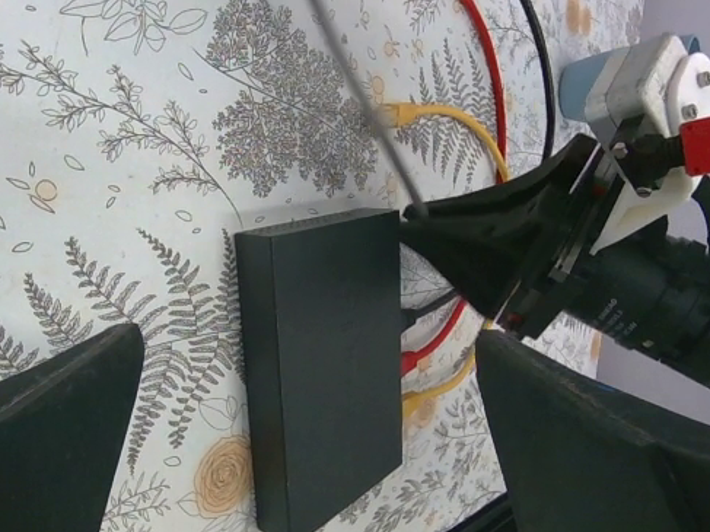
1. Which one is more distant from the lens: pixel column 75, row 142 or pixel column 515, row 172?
Looks like pixel column 515, row 172.
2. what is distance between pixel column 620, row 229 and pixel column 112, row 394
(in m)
0.204 m
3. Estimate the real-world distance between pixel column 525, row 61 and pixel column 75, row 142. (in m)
~0.402 m
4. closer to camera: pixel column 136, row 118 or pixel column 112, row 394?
Going with pixel column 112, row 394.
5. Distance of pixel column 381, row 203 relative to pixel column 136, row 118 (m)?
0.169 m
